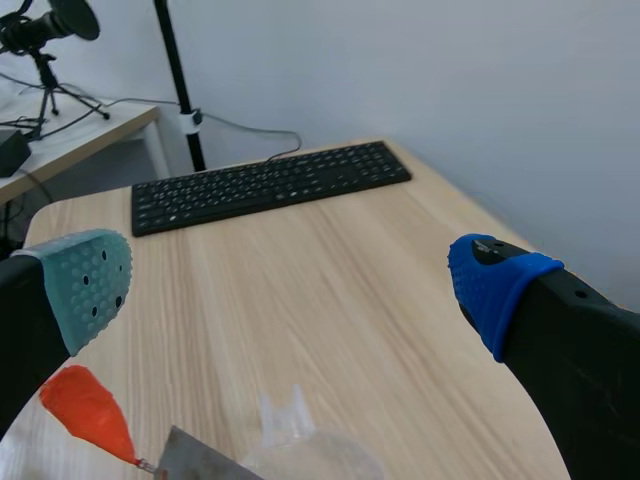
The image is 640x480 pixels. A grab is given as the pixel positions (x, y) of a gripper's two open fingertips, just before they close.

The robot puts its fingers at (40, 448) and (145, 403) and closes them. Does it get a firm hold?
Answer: Yes

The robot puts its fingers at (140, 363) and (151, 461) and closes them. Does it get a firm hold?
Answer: No

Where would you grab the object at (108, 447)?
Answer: [[41, 450], [145, 404]]

